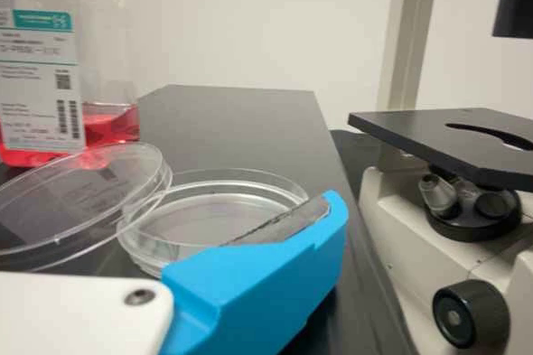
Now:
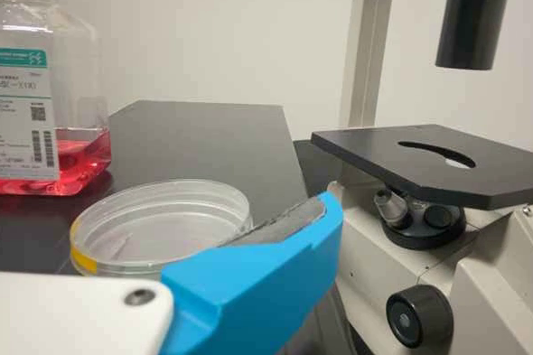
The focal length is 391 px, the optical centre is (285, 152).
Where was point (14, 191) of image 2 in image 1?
[40, 163]
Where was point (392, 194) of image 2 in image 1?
[439, 180]
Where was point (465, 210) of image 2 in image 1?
[522, 199]
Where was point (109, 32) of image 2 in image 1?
[141, 18]
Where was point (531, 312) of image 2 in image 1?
out of view
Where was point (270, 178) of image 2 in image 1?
[305, 159]
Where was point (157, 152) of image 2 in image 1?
[186, 131]
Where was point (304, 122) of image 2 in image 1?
[336, 111]
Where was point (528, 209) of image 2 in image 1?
out of view
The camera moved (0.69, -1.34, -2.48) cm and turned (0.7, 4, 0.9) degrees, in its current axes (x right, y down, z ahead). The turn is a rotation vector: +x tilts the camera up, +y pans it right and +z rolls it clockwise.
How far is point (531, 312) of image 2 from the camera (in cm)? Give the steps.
In image 1: out of view, so can't triangulate
Estimated depth ≈ 26.5 cm
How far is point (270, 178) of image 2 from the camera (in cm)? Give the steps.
In image 1: (305, 159)
Lens distortion: small
Without the rotation = (305, 159) rotated by (-0.7, -4, -0.9) degrees = (278, 164)
Disparity in y = 164 - 178 = -14 px
Pixels from centre = 164 - 152 = 12 px
Depth = (focal length * move down - pixels from centre * move ahead) / disparity = (391 * (-1.34) - 12 * (-2.48)) / (-14) = (-523.94 - (-29.76)) / (-14) = -494.18 / (-14) = 35.3 cm
